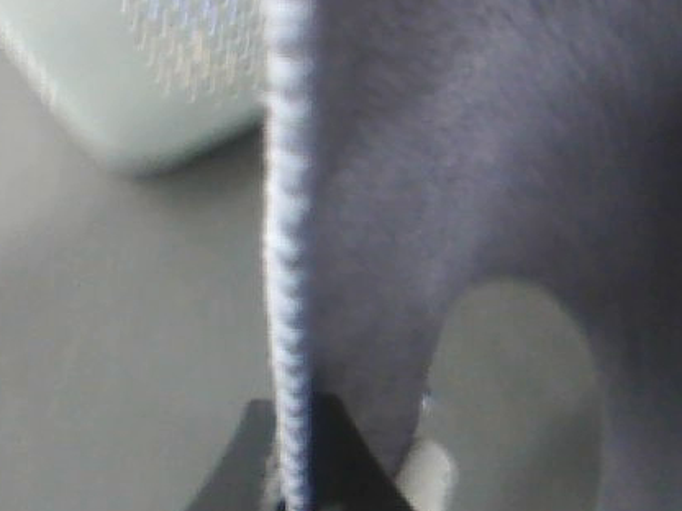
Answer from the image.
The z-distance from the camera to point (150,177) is 16.6 inches.
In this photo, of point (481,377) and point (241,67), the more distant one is point (241,67).
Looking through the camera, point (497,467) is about 12.0 inches away.
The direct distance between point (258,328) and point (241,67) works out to 5.0 inches.
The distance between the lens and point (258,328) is 14.1 inches.
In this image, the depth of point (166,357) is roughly 14.1 inches.
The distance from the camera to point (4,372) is 14.6 inches.
